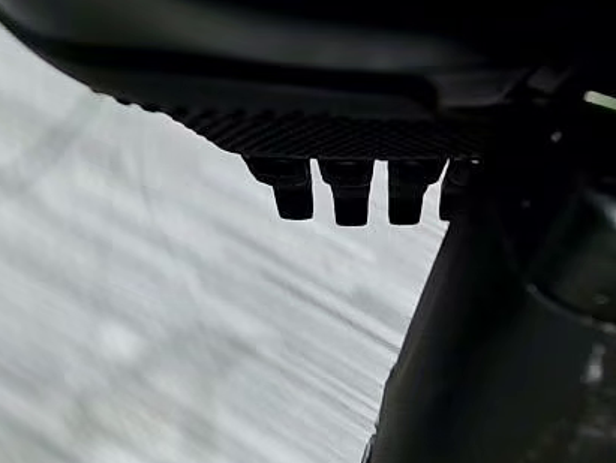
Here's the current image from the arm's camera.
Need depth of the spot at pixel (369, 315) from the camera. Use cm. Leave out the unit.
69
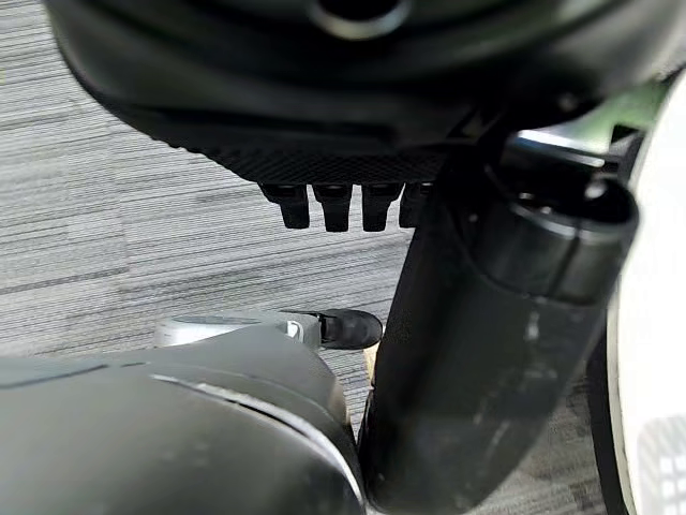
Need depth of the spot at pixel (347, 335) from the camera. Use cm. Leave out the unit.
54
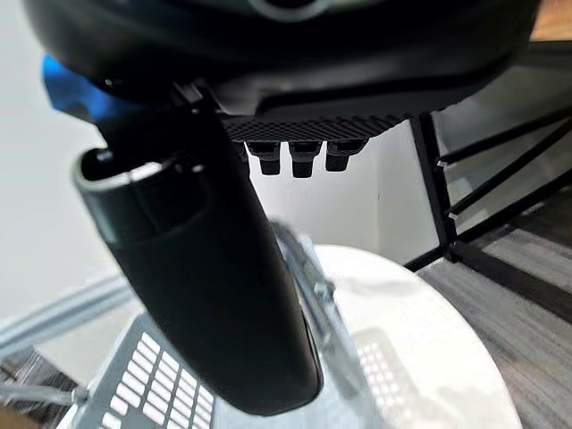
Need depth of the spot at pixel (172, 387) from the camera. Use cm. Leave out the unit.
32
